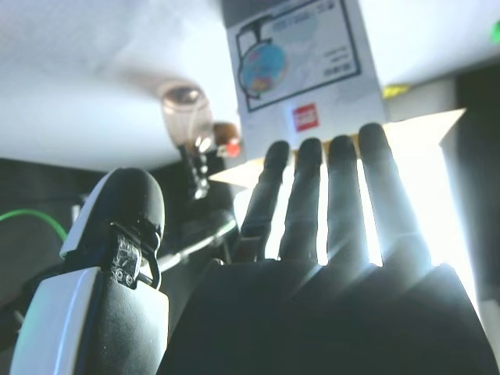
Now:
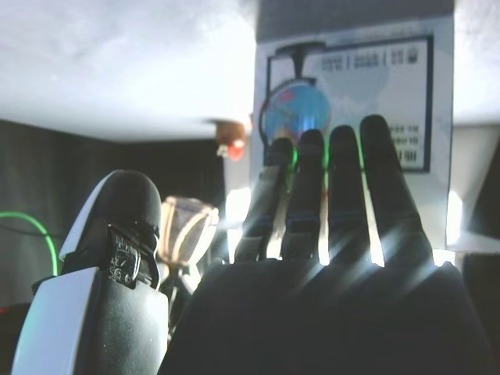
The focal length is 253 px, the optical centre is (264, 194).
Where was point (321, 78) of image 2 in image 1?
[274, 37]
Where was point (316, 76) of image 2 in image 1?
[270, 37]
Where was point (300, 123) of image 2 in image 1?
[267, 71]
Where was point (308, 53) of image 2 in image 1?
[262, 24]
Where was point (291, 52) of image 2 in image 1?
[251, 27]
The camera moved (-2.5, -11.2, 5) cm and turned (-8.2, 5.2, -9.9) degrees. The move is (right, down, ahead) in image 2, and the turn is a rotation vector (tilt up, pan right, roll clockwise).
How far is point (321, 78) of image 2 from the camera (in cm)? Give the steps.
In image 1: (274, 37)
Lens distortion: small
With the camera's turn undone = (274, 37) rotated by (8.2, -5.2, 9.9) degrees = (284, -15)
Shift in y = -15 - 78 = -93 px
Pixels from centre = -15 - 194 = -209 px
Depth = (focal length * move down - pixels from centre * move ahead) / shift = (253 * (-11.2) - (-209) * 5) / (-93) = (-2833.6 - (-1045)) / (-93) = -1788.6 / (-93) = 19.2 cm
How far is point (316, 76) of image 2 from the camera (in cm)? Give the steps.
In image 1: (270, 37)
Lens distortion: small
With the camera's turn undone = (270, 37) rotated by (8.2, -5.2, 9.9) degrees = (280, -16)
Shift in y = -16 - 76 = -92 px
Pixels from centre = -16 - 194 = -210 px
Depth = (focal length * move down - pixels from centre * move ahead) / shift = (253 * (-11.2) - (-210) * 5) / (-92) = (-2833.6 - (-1050)) / (-92) = -1783.6 / (-92) = 19.4 cm
